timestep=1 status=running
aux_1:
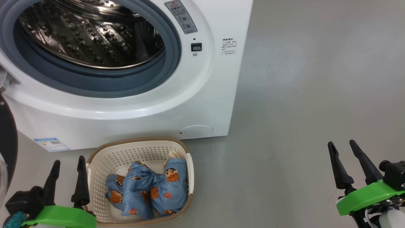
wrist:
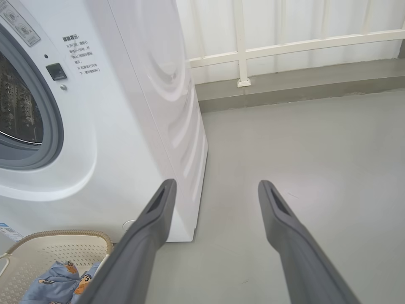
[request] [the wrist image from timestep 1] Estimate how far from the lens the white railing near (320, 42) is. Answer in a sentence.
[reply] It's roughly 37.0 inches from the lens.
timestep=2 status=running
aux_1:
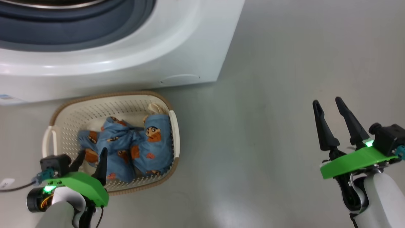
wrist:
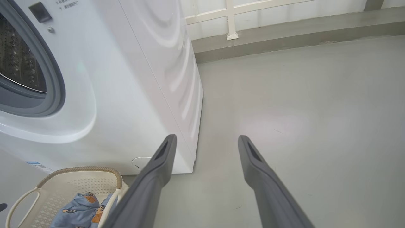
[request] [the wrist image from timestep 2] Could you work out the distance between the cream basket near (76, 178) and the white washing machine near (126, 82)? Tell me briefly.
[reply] About 15.6 inches apart.
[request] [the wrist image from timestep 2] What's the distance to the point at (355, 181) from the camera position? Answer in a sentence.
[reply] The camera is 14.4 inches from the point at (355, 181).
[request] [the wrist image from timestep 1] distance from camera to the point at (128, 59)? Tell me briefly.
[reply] Depth: 11.8 inches.
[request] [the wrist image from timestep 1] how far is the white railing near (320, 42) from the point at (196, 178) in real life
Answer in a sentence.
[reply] I get 34.3 inches.
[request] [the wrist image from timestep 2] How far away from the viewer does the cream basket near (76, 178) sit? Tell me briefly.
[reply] Around 17.3 inches.
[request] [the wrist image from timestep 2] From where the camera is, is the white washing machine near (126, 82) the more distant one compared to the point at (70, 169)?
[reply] No.
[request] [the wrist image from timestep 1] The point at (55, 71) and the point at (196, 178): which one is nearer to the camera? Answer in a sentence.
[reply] Pretty sure it's the point at (55, 71).
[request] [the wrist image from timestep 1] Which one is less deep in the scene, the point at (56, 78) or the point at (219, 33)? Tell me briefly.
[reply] The point at (56, 78), by the look of it.
